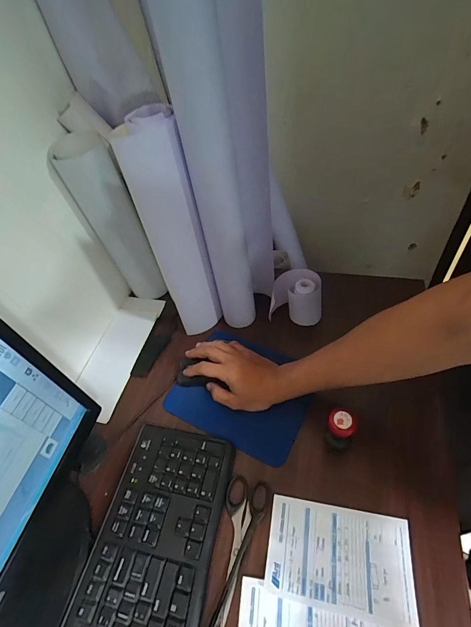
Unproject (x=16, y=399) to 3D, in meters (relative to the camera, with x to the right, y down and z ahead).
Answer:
(-0.229, 0.090, 0.348)

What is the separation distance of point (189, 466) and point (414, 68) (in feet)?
2.243

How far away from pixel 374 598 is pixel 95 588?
320mm

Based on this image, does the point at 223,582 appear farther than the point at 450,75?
No

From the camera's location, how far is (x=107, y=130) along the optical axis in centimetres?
52.5

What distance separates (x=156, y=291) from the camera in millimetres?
690

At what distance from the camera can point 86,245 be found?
23.35 inches

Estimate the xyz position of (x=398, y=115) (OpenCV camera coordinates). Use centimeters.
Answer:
(33.2, -40.4, 67.9)

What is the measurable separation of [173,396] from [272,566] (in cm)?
27.2

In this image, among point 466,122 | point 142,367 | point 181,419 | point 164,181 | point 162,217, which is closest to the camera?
point 164,181

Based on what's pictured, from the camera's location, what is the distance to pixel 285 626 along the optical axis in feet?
1.195

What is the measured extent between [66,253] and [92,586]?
48.8cm

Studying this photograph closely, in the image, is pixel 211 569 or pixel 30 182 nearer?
pixel 211 569

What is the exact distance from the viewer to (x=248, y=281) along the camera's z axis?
1.940 feet

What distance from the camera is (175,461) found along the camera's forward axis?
472mm

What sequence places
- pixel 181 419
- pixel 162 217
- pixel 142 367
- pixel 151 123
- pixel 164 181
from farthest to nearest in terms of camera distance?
pixel 142 367 > pixel 181 419 > pixel 162 217 > pixel 164 181 > pixel 151 123

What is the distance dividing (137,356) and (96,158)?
0.334m

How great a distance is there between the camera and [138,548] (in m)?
0.412

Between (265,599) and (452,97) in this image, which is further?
(452,97)

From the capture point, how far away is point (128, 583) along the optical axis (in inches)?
15.35

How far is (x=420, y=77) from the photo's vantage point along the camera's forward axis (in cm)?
55.6

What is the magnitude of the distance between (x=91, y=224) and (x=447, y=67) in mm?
670

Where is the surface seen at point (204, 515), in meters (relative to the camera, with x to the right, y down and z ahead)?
(-0.040, 0.260, 0.428)
